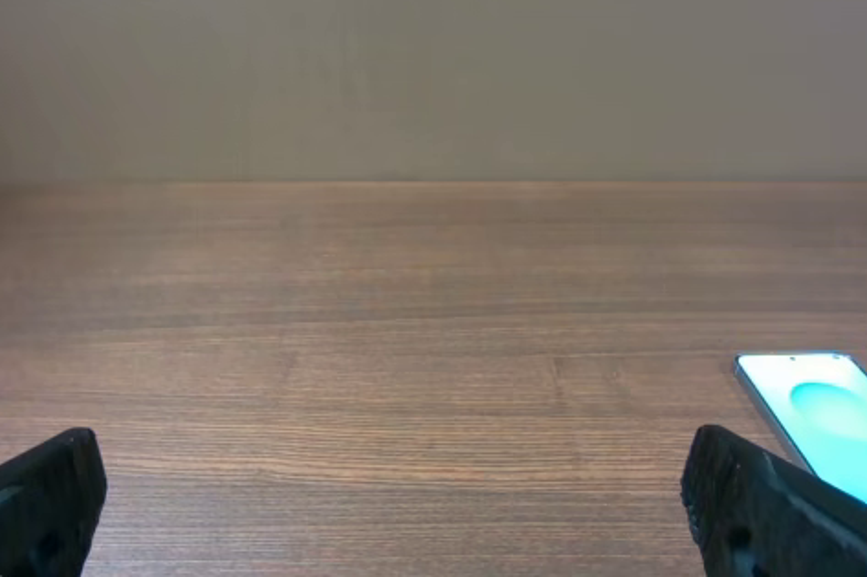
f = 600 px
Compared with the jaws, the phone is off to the right.
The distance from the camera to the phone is 314 millimeters.
